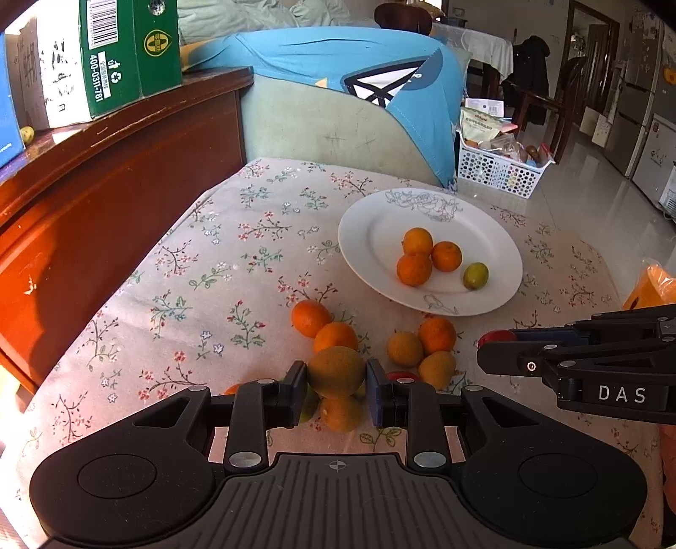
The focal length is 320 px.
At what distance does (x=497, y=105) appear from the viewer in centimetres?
116.3

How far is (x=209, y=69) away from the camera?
0.374 m

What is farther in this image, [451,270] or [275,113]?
[275,113]

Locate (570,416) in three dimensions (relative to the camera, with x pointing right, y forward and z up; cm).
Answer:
(19.5, 19.7, -10.5)

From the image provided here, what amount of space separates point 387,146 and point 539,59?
248.7 cm

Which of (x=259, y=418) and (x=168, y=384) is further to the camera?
(x=168, y=384)

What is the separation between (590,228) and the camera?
110.5cm

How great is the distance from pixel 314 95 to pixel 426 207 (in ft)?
0.729

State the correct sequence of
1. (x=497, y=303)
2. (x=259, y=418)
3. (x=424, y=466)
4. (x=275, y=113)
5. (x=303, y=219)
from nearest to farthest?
(x=424, y=466)
(x=259, y=418)
(x=497, y=303)
(x=303, y=219)
(x=275, y=113)

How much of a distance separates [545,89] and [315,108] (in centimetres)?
245.9

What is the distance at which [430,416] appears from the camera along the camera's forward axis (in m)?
0.079

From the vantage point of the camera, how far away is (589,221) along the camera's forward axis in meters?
1.143

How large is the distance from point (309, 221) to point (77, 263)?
261 millimetres

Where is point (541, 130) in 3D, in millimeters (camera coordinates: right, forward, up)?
(1752, 2053, 1400)

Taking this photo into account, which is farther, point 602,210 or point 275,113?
point 602,210

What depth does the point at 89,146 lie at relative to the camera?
0.621 feet

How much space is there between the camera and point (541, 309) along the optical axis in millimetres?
282

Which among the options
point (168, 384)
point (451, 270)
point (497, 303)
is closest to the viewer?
point (168, 384)

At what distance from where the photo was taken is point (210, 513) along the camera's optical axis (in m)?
0.043

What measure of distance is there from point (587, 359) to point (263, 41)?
503 mm

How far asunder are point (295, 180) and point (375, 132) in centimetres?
13.1

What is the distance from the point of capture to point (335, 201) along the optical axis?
38.6 cm

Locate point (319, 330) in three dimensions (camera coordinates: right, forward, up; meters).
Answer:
(-0.014, 0.237, -0.029)
